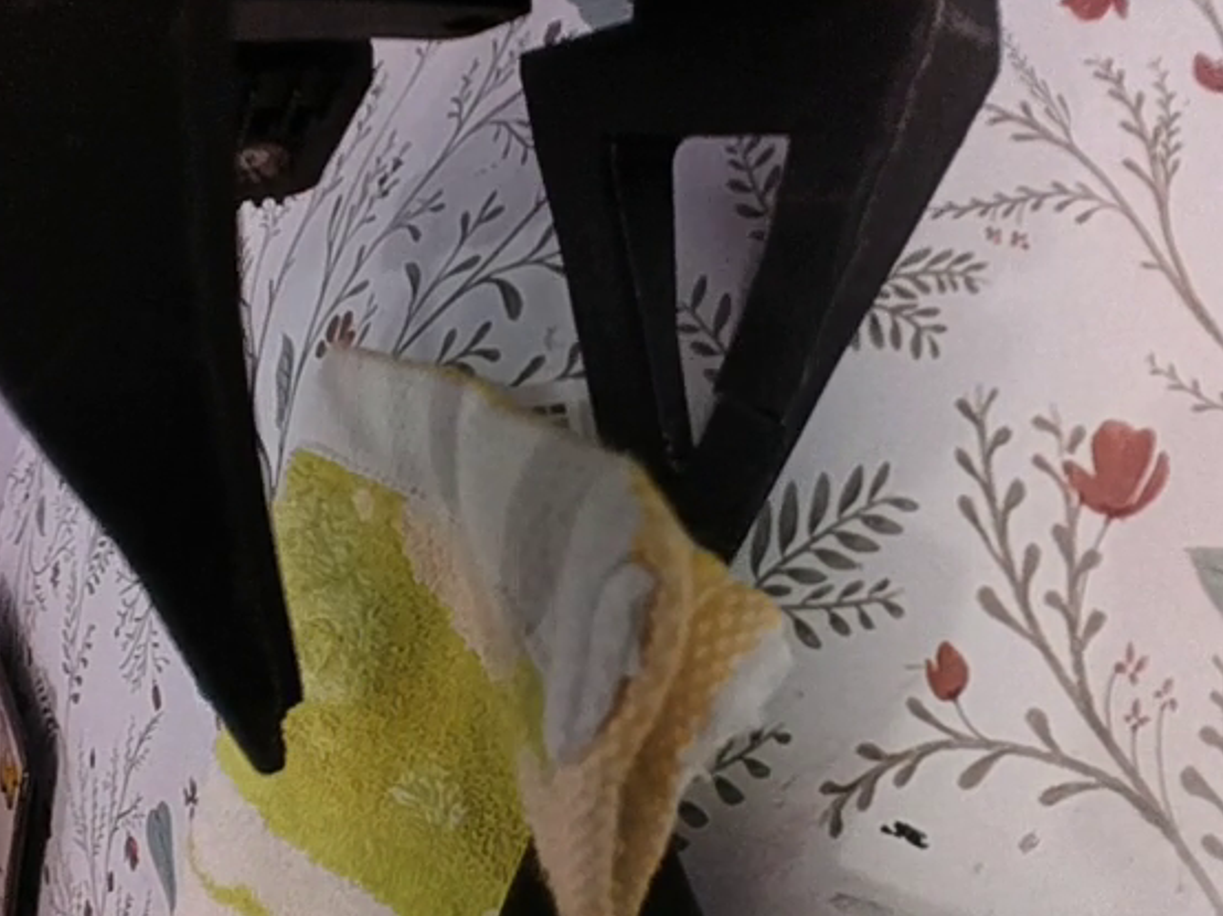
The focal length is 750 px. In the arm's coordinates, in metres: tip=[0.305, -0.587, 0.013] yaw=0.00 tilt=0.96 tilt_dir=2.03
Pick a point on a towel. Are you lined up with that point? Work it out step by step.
Towel: pixel (455, 647)
Where the gripper would land if lowered vertically: (623, 830)
Error right in the image ≈ -0.022 m
Error up in the image ≈ 0.027 m
Image right, in the arm's axes = (cos(yaw), sin(yaw)) = (cos(0.00), sin(0.00)) = (1.000, 0.000)
Image up, in the arm's axes = (-sin(yaw), cos(yaw)) = (0.000, 1.000)
Move = error right * image right + error up * image up = -0.022 * (1.000, 0.000) + 0.027 * (0.000, 1.000) = (-0.022, 0.027) m
Goal = tip + move = (0.305, -0.587) + (-0.022, 0.027) = (0.283, -0.560) m
Length of the move = sqrt((-0.022)^2 + 0.027^2) = 0.035 m
Lined up (within 0.02 m)? 0.035 >= 0.02, so no
